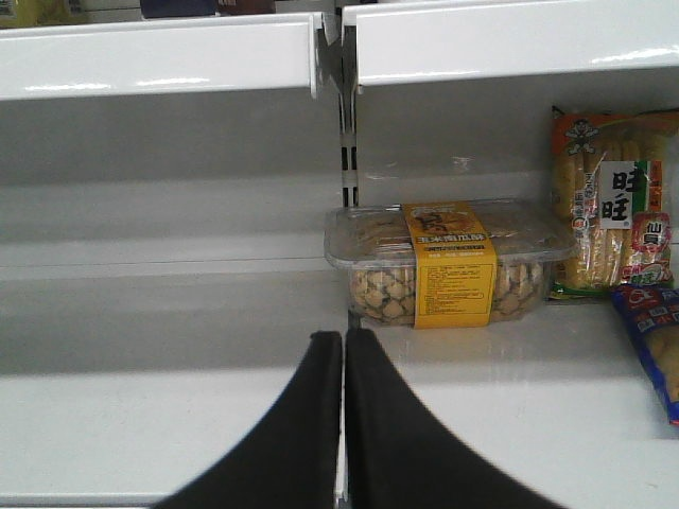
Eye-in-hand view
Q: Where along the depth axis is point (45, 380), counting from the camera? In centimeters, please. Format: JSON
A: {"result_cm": 49.3}
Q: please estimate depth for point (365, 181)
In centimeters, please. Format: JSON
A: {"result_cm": 61.9}
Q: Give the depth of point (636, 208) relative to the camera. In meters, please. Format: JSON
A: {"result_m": 0.540}
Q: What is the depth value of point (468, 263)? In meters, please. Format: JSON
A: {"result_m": 0.475}
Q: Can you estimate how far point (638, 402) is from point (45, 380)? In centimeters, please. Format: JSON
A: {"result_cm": 51.7}
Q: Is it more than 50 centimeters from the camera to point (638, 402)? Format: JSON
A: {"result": false}
